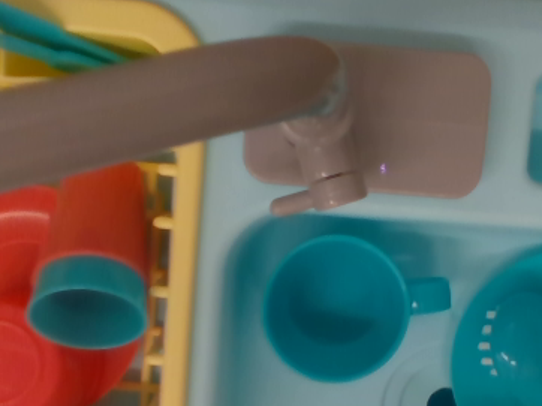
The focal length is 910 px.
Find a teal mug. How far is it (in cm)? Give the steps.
Position in the image: (339, 304)
Opposite edges: (271, 278), (401, 340)
Size in pixels = √((401 − 271)² + (340 − 278)²) = 144 px
True size ≈ 5.7 cm
Distance = focal length × true size / size in pixels = 910 × 5.7 / 144 = 36.0 cm
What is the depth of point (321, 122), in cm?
26.7
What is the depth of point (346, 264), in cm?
39.1
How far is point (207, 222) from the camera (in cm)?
33.2
